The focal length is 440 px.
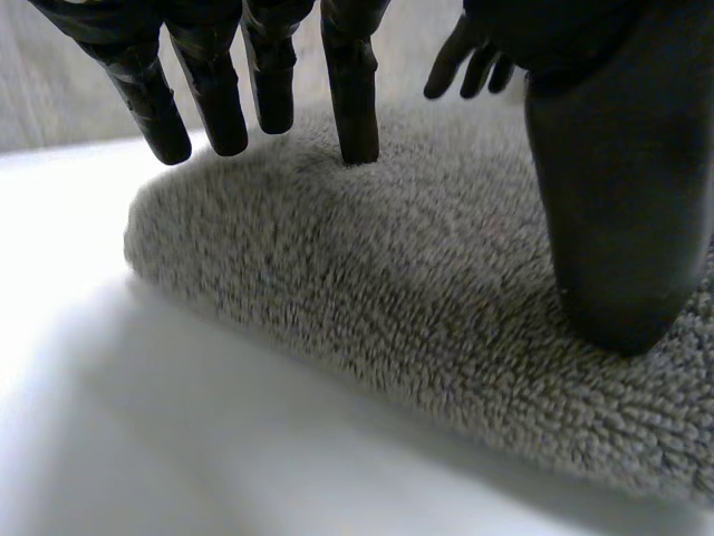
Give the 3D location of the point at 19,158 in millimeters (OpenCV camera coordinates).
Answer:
(-385, -129, 493)

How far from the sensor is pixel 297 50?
2.417ft

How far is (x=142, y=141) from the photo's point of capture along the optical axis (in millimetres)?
581

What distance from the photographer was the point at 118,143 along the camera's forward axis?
575 millimetres

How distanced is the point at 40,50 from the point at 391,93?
1.973 ft

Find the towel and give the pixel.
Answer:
[368, 290]

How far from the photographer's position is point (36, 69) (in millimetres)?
517

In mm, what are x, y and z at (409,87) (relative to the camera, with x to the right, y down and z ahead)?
(111, -395, 936)

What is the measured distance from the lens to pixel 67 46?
530 millimetres

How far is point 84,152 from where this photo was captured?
523 mm

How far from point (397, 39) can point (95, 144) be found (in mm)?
600

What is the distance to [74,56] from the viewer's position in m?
0.537

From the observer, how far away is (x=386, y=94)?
0.898 m

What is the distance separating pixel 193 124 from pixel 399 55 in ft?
1.519
